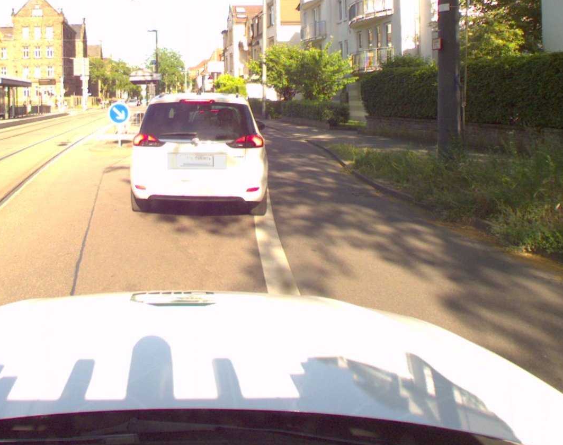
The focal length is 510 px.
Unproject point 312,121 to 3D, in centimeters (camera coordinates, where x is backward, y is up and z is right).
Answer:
(-2600, 493, 144)

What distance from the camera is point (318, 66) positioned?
1072 inches

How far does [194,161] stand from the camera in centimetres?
629

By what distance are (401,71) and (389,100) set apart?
118cm

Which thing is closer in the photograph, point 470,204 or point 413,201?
point 470,204

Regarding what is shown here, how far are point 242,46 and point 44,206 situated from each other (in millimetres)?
58980

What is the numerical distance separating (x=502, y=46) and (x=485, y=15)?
5.52ft

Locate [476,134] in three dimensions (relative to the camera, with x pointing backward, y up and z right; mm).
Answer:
(-14019, 2265, 4695)

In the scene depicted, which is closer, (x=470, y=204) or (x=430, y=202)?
(x=470, y=204)

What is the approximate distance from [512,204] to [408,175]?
8.12ft

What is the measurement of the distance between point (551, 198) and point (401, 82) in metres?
11.5

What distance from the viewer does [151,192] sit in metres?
6.17

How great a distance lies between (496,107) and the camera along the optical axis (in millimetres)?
13116

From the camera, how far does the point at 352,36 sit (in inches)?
1213

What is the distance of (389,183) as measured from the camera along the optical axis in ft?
31.6

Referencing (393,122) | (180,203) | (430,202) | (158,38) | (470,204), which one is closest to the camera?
(180,203)

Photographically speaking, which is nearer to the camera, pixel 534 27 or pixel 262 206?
pixel 262 206

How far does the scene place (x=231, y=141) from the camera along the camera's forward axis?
6287mm

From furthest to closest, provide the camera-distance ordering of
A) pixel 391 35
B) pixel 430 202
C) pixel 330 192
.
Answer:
pixel 391 35 → pixel 330 192 → pixel 430 202

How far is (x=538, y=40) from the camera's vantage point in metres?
17.9

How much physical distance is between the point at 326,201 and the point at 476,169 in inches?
85.5

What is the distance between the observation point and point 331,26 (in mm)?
33871

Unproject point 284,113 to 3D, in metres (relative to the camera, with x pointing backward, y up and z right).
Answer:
(-30.79, 6.33, 0.14)
